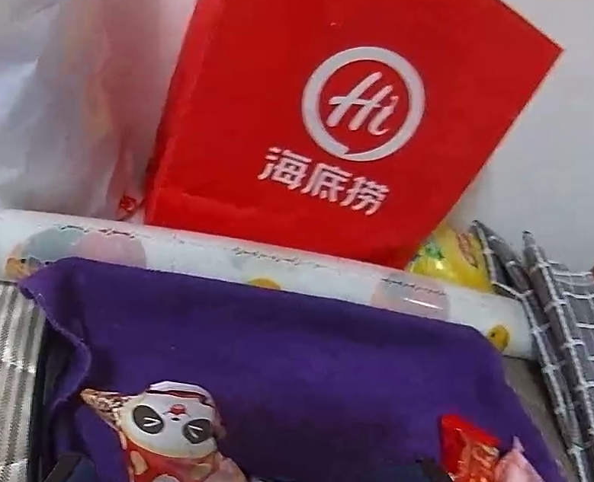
- From the camera's viewpoint, is the spot at pixel x=27, y=233 closer in than the purple towel @ x=303, y=367?
- Yes.
- Is the distance from the camera to the spot at pixel x=64, y=209 smaller than the distance from the camera to the spot at pixel x=204, y=402?
- No.
- Next: the spot at pixel x=532, y=317 or the spot at pixel x=28, y=129, which is closer to the camera?
- Of the spot at pixel x=532, y=317 and the spot at pixel x=28, y=129, nearest the camera position is the spot at pixel x=28, y=129.
- What's the range from the camera to the spot at pixel x=552, y=477?
- Relative to the camera, the spot at pixel x=552, y=477 sits at a depth of 26.7 cm.
- Let me know the depth of the spot at pixel x=413, y=160.
- The distance from the camera to the spot at pixel x=413, y=160 is 34.0 cm.
